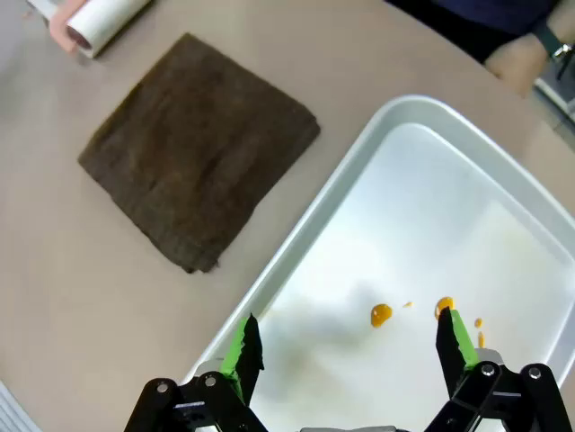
Question: Give me the range from the camera to pixel 86,141. Answer in a sentence.
Answer: I'd say 10.6 inches.

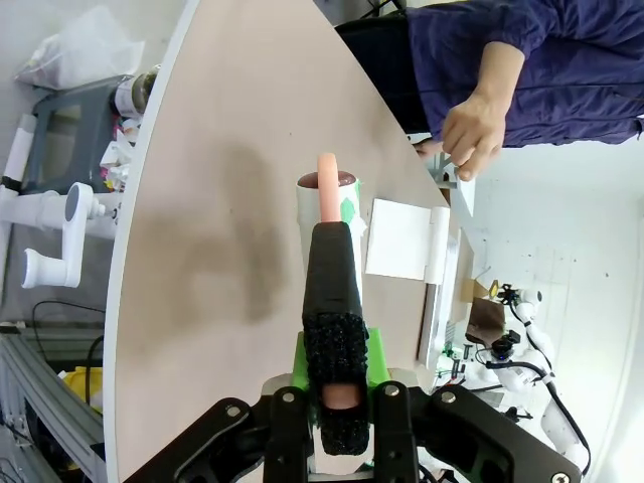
Question: Give me the range from the camera to pixel 175,176. Answer in a sentence.
Answer: I'd say 7.8 inches.

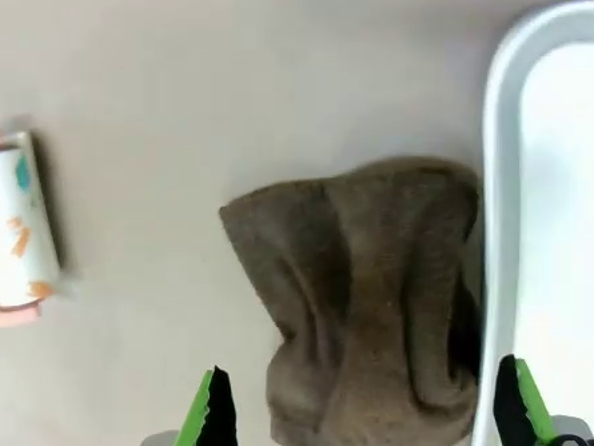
Question: Give me the range from the camera to pixel 138,293. Answer in a sentence.
Answer: I'd say 12.0 inches.

